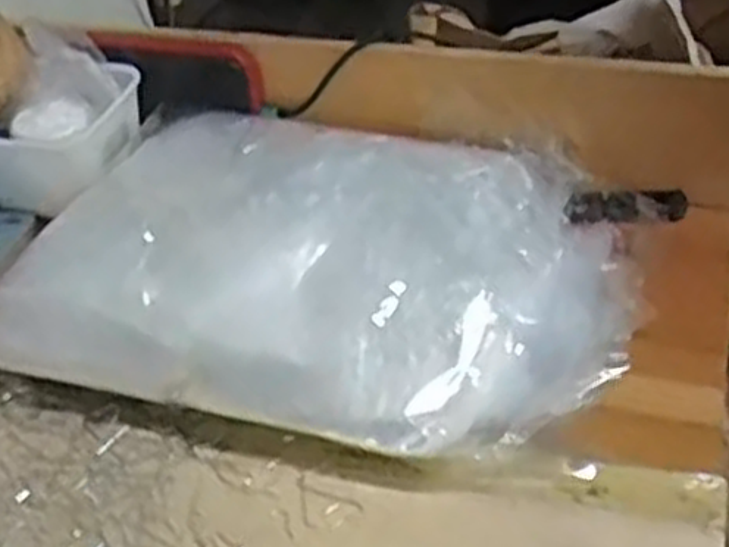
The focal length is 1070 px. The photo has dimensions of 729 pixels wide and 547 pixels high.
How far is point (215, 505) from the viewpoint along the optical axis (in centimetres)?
47.0

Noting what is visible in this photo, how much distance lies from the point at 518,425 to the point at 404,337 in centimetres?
6.3

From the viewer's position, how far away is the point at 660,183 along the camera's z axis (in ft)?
1.942

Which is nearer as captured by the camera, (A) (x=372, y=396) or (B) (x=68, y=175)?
(A) (x=372, y=396)

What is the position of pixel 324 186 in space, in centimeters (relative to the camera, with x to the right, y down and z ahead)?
(-2.0, -4.4, 53.8)

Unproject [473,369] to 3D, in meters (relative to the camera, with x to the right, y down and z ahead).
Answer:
(0.048, 0.042, 0.471)

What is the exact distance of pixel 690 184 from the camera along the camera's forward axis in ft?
1.916

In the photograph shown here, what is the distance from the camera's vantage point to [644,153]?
584 millimetres

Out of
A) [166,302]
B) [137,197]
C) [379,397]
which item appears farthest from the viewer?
[137,197]

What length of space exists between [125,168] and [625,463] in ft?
1.017

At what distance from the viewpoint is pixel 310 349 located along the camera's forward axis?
1.583 ft

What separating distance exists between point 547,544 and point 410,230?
0.521ft

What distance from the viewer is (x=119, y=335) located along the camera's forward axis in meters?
0.514

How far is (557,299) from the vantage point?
1.681ft

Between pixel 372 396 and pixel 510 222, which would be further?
pixel 510 222

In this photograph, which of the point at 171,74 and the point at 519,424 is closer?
the point at 519,424

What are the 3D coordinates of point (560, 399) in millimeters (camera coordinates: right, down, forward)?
(89, 57, 482)

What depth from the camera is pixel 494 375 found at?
47.3 cm

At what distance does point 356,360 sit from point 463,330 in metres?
0.049

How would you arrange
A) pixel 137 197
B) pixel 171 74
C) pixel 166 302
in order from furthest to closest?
pixel 171 74, pixel 137 197, pixel 166 302

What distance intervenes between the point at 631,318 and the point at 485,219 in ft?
0.285

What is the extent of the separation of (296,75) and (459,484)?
0.888 feet

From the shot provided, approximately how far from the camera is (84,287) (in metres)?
0.532
